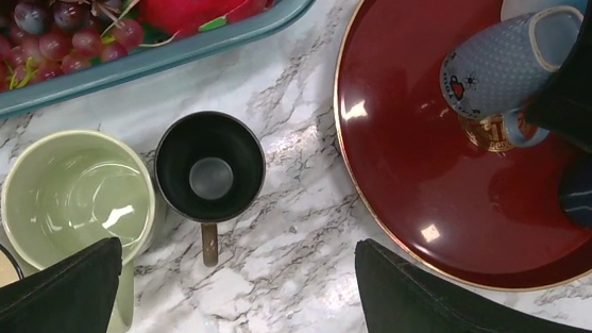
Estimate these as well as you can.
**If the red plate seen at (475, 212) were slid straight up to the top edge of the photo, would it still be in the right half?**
yes

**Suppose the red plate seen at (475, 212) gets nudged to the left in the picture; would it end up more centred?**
yes

